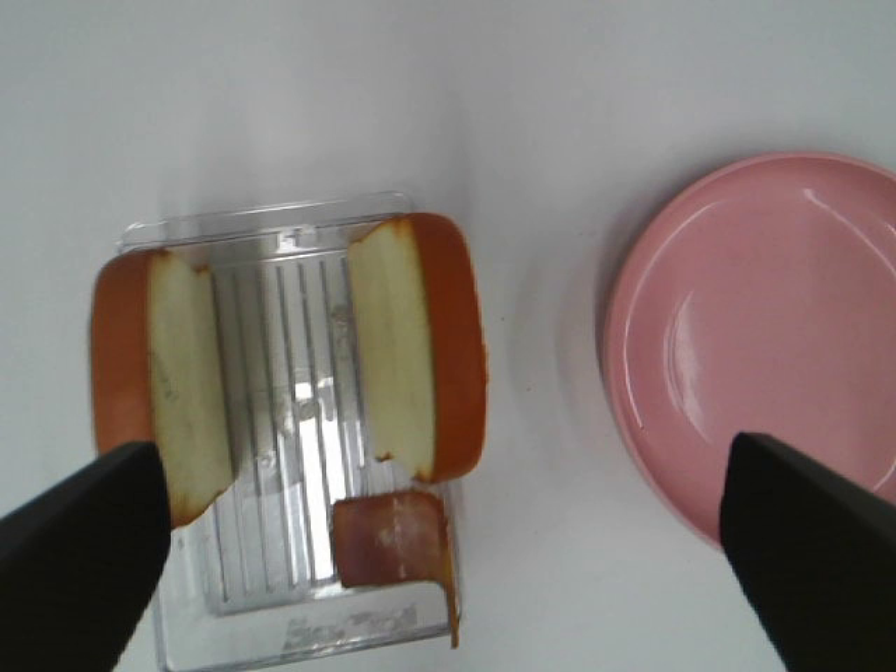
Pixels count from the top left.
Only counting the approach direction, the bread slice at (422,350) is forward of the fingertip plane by 112mm.
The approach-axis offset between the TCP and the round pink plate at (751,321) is 241mm.
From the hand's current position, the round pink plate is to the right.
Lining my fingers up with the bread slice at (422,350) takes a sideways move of 6mm to the left.
